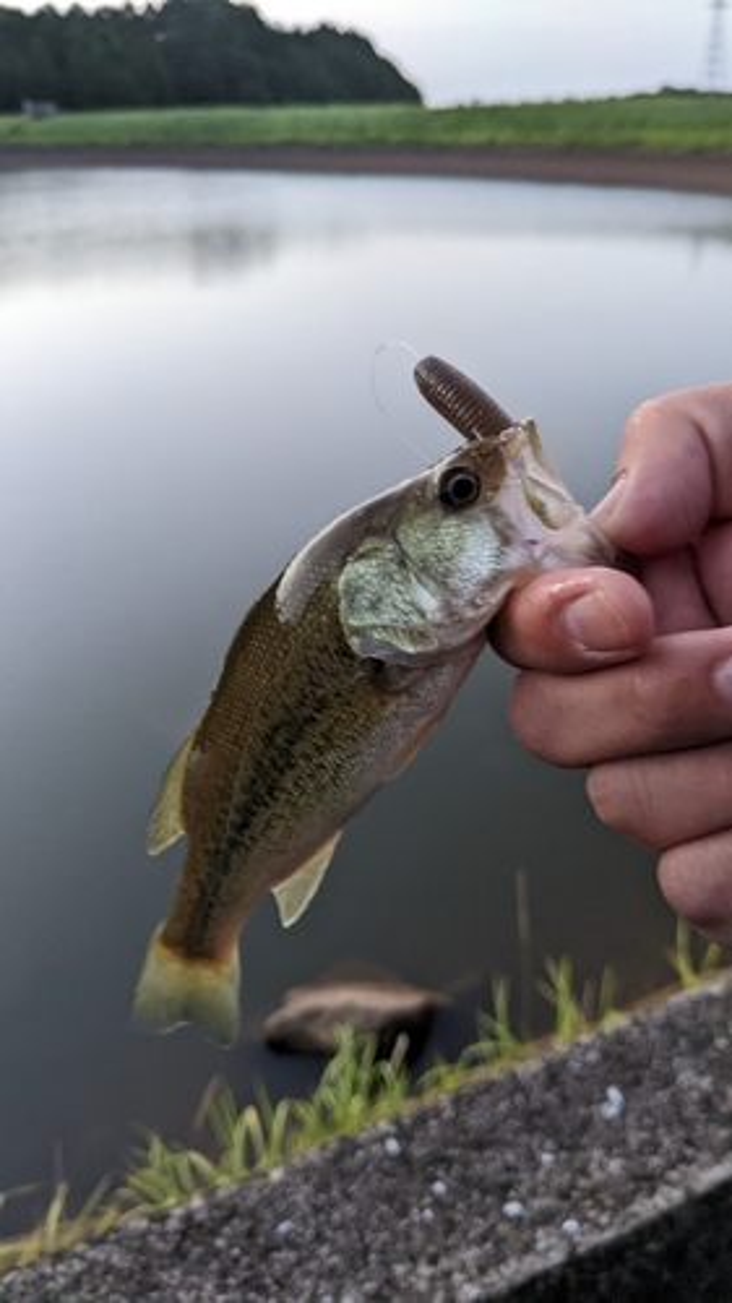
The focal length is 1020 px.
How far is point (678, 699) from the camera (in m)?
1.09
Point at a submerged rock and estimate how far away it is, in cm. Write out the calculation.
Position in the image: (352, 1009)
Edges: (264, 1022), (444, 1007)
Size in pixels = √((444 - 264)² + (1022 - 1007)²) = 181 px
Real size ≈ 38.0 cm
Depth = focal length · real size / size in pixels = 1020 · 38.0 / 181 = 214.1 cm
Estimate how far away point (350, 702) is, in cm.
114.8
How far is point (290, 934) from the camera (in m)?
2.35
